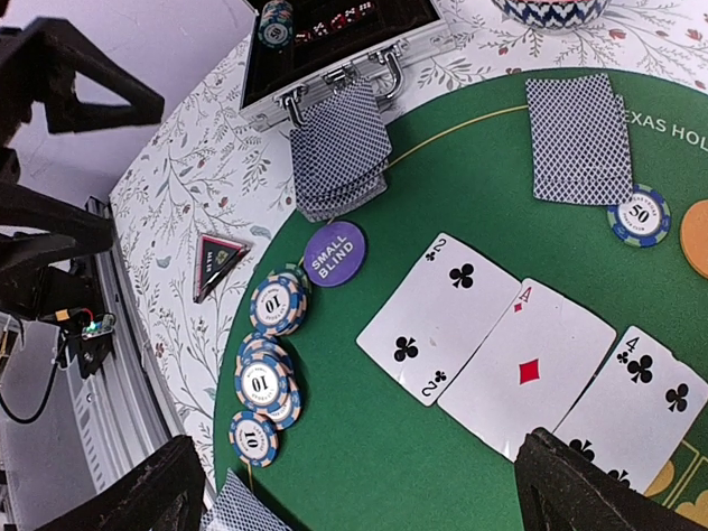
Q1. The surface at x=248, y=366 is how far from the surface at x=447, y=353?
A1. 125 millimetres

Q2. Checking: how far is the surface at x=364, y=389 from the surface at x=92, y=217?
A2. 168 millimetres

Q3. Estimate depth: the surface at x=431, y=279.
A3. 219 millimetres

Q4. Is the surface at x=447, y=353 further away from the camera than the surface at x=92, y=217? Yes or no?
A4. yes

